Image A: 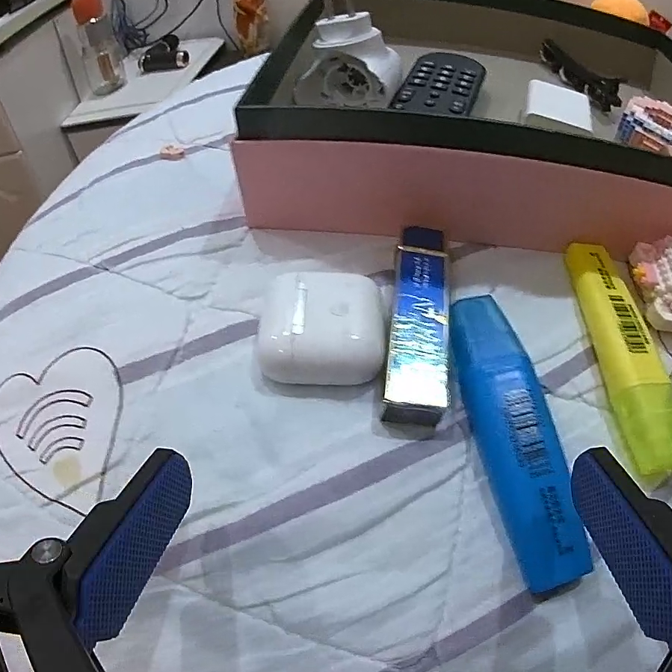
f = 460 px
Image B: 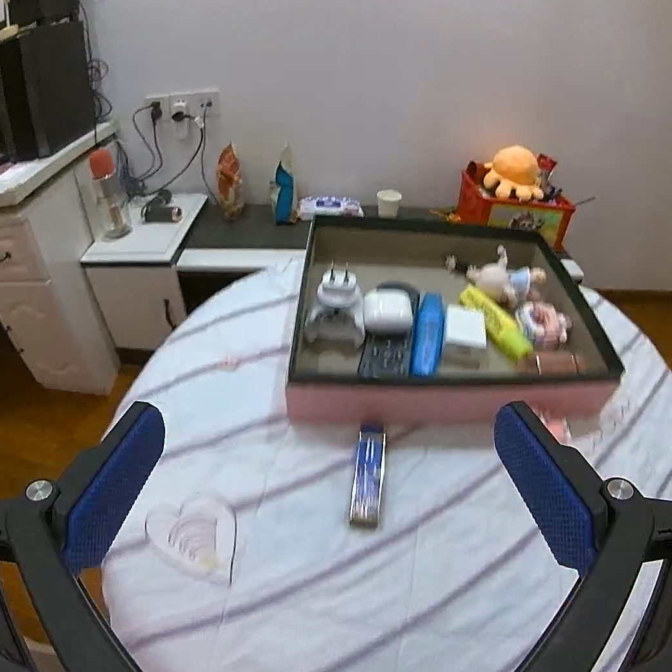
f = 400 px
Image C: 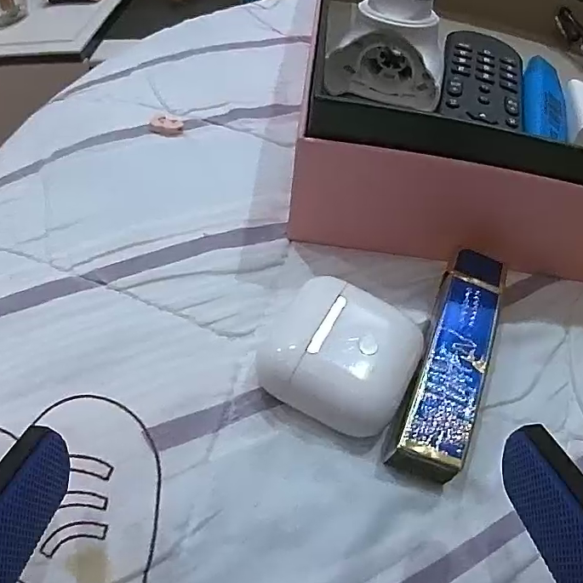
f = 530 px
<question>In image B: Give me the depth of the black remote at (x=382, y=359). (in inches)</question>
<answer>The black remote at (x=382, y=359) lies at roughly 13.0 in from the camera.</answer>
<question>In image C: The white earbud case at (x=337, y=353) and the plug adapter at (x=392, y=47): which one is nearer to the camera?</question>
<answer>In the comparison between the white earbud case at (x=337, y=353) and the plug adapter at (x=392, y=47), the closer to the camera is the white earbud case.</answer>
